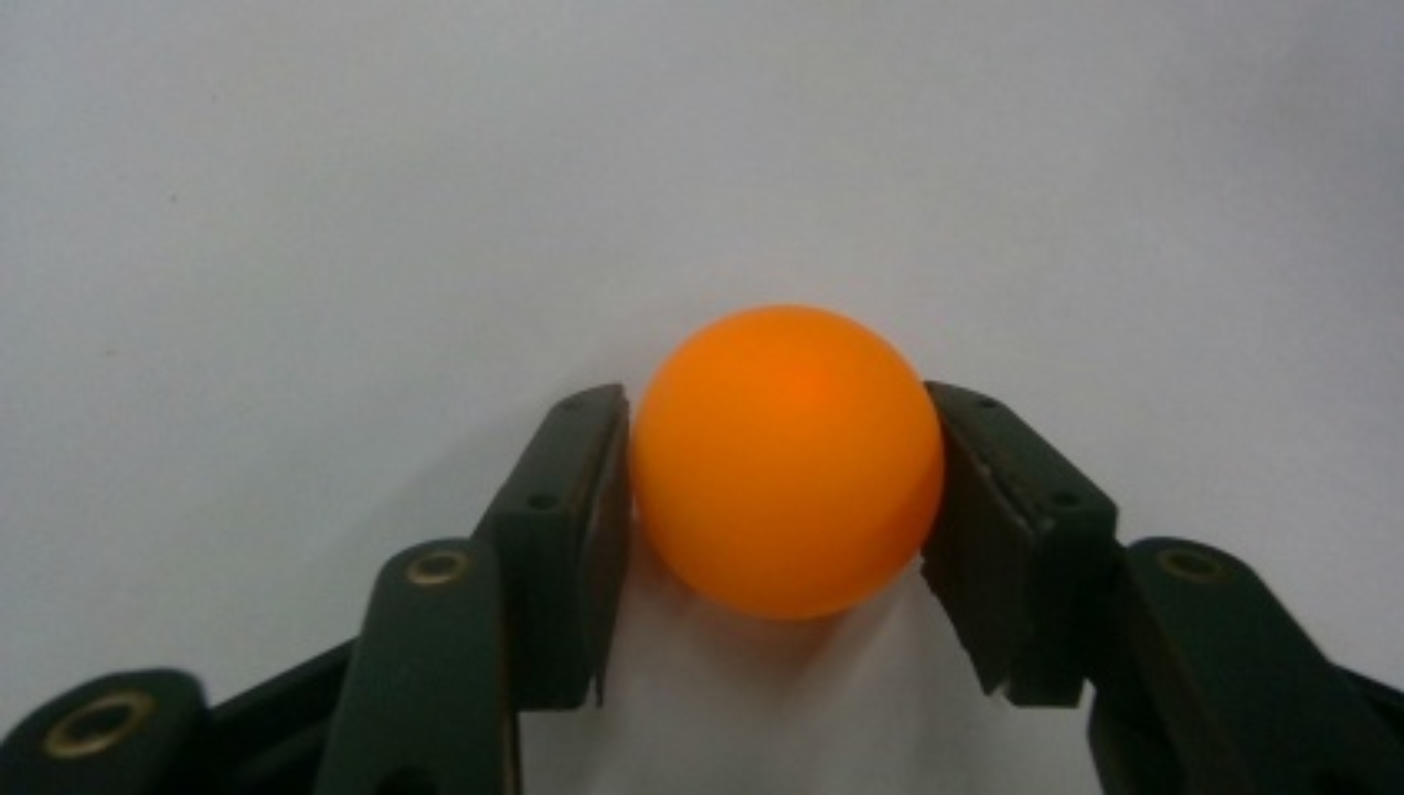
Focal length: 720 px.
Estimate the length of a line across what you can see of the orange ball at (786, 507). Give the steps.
True size ~ 3.4 cm
Opposite edges: (786, 306), (786, 617)
Apparent size = 617 - 306 = 311 px
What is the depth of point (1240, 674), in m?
0.05
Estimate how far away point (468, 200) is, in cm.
13.4
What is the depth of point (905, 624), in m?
0.11
